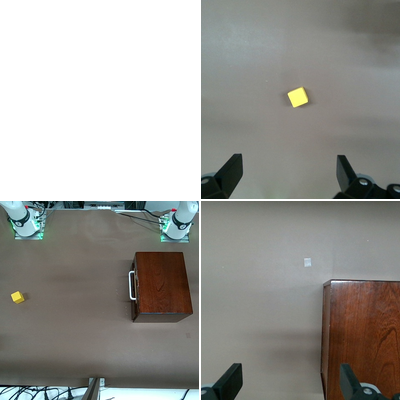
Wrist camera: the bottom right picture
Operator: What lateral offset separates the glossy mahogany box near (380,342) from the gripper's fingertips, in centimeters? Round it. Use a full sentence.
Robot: The left/right displacement of the glossy mahogany box near (380,342) relative to the tool tip is 20 cm right.
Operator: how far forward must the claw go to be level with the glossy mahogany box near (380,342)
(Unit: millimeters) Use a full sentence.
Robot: The remaining forward travel before the fingers are even with the glossy mahogany box near (380,342) is 240 mm.
